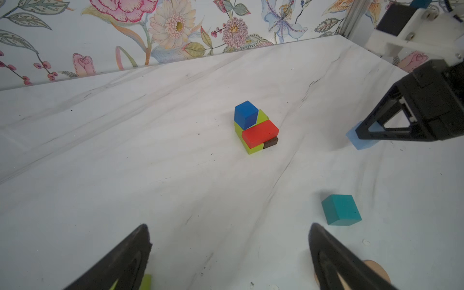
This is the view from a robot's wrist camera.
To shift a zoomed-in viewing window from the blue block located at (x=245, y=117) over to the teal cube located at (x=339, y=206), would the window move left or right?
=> Right
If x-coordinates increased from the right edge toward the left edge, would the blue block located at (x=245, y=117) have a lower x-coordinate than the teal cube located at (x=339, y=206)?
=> No
